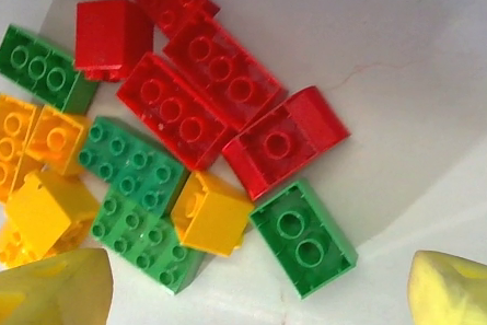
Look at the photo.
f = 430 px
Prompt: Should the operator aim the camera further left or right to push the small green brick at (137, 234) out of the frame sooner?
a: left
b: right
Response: b

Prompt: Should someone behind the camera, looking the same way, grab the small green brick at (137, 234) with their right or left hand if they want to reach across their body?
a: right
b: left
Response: a

